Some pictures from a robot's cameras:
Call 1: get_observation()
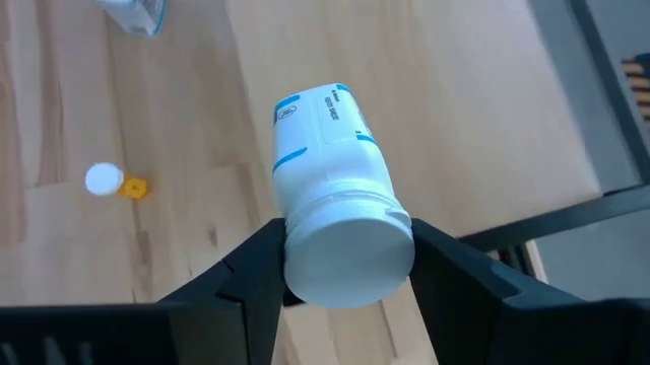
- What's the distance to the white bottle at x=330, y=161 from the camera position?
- 0.105 metres
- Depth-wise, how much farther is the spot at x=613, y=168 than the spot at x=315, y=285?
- 1.151 metres
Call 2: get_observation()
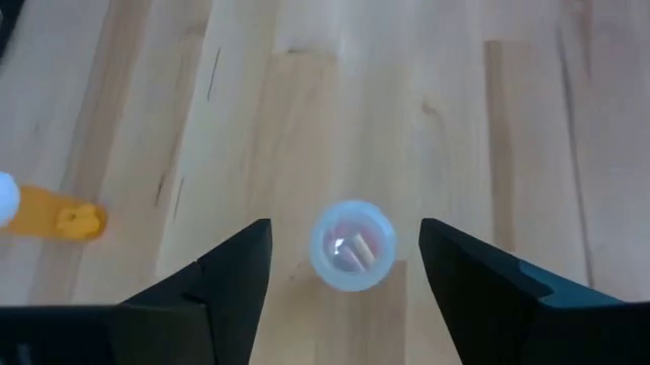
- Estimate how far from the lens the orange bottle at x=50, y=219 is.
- 0.157 metres
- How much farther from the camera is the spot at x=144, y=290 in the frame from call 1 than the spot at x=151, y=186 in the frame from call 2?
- 0.121 metres
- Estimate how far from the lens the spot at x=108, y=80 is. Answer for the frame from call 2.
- 0.214 metres
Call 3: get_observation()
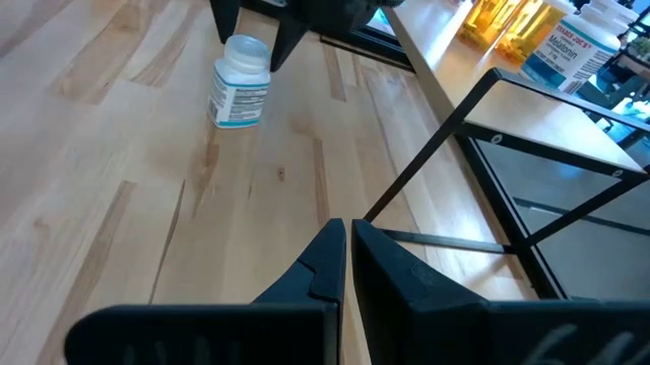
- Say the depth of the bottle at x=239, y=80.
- 0.300 metres
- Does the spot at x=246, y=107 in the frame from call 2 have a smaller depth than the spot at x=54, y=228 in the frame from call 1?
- Yes
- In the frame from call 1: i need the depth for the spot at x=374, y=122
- 0.201 metres
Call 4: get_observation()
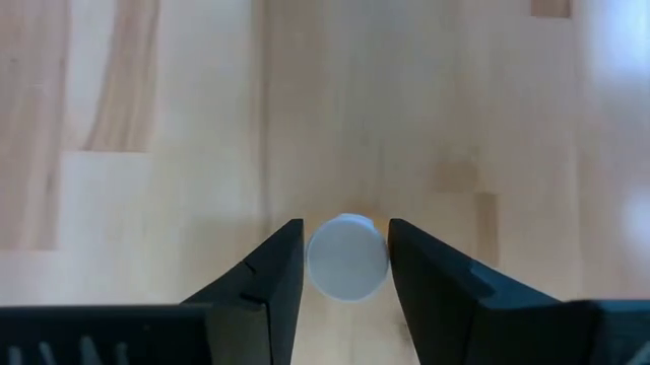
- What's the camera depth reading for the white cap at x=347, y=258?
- 0.100 metres
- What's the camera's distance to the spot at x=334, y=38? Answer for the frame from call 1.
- 0.208 metres
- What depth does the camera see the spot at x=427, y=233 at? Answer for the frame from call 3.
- 0.344 metres
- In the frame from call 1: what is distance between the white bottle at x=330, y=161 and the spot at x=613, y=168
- 1.593 metres
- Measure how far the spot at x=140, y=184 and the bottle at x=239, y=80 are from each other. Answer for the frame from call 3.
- 0.123 metres
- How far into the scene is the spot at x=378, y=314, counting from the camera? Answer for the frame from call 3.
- 0.074 metres
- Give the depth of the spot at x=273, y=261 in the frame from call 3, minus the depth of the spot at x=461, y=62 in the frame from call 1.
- 0.048 metres
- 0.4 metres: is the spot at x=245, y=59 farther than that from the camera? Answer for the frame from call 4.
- No
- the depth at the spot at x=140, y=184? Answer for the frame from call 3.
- 0.261 metres
